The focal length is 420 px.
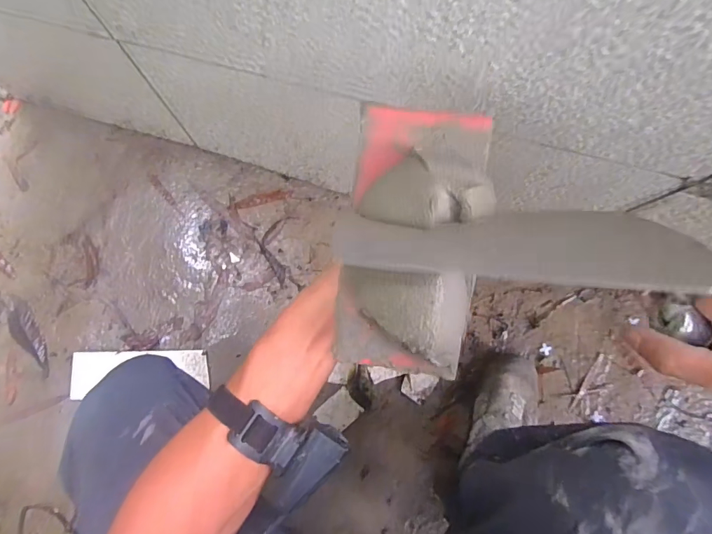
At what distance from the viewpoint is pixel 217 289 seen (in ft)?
2.332

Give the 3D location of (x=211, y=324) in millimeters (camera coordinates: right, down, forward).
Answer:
(-249, 99, 700)

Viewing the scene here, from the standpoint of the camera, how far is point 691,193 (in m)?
0.464

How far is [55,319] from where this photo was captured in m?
0.705

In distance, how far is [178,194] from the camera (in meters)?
0.726

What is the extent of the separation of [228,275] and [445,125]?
517 mm

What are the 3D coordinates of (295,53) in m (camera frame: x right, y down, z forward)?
(-0.058, -0.197, 0.387)

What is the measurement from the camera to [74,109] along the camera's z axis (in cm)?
69.2

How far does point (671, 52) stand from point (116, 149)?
0.788 metres

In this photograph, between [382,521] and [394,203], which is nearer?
[394,203]

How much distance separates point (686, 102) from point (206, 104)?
0.499 meters

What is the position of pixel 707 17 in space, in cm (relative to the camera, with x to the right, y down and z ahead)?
(20.0, -14.3, 26.6)

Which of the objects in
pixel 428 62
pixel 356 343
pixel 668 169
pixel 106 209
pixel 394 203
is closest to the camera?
pixel 394 203

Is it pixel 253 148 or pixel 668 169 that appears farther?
pixel 253 148

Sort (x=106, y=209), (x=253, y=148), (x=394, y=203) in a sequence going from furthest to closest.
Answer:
(x=106, y=209) → (x=253, y=148) → (x=394, y=203)

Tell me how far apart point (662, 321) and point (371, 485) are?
551mm

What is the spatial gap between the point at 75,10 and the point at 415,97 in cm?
35.2

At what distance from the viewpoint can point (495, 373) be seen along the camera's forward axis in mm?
695

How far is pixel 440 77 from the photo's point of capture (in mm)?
373

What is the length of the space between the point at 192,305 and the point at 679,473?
25.33 inches

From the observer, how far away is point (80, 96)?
65.1 centimetres

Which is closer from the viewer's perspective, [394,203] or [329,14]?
[394,203]

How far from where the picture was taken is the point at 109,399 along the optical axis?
0.406 m
